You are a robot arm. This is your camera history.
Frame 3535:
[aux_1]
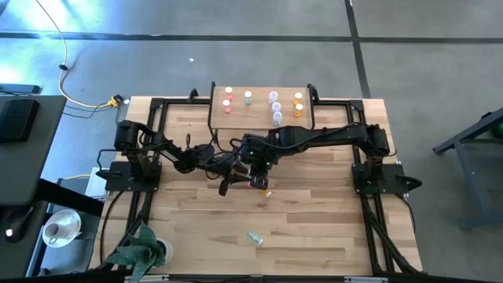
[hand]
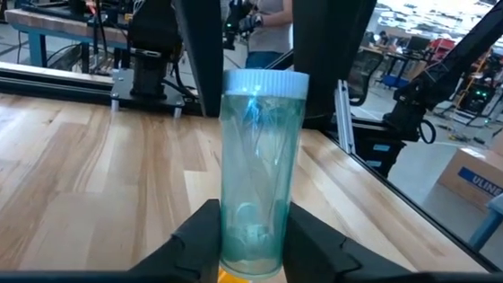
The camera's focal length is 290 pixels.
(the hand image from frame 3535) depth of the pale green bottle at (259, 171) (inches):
3.4
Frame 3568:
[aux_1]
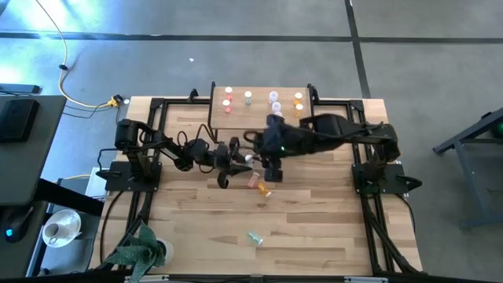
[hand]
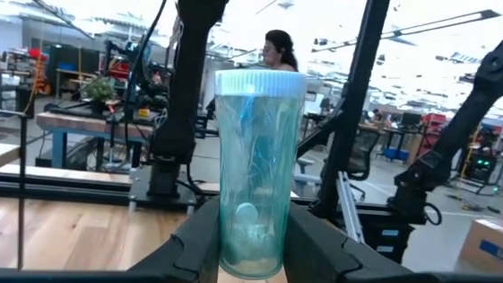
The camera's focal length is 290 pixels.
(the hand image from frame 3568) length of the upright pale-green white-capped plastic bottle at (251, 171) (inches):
2.5
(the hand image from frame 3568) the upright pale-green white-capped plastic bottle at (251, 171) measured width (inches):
0.9
